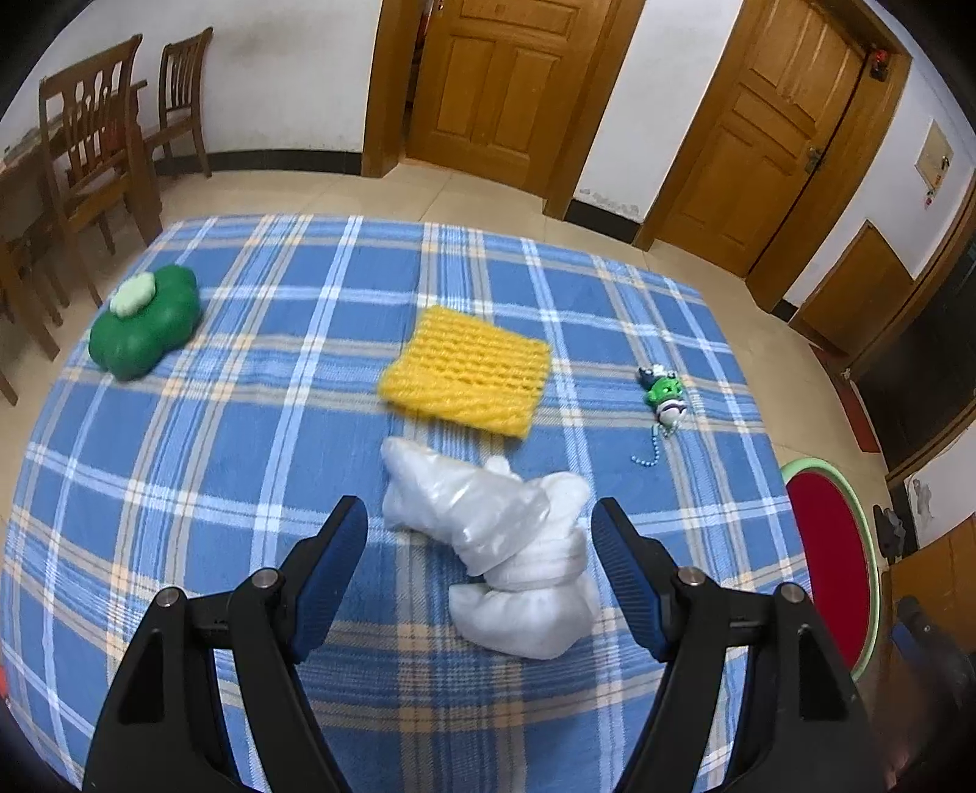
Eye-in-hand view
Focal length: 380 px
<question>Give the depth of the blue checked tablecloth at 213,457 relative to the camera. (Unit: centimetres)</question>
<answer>It's 15 cm away.</answer>
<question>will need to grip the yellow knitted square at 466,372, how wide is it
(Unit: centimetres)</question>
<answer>Around 8 cm across.</answer>
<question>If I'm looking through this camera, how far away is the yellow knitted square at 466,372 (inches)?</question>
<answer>Around 8 in.</answer>
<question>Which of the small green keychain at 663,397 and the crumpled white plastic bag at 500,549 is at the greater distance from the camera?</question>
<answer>The small green keychain is more distant.</answer>
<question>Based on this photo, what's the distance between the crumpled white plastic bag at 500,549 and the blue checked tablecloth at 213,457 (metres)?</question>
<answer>My estimate is 0.15 m.</answer>
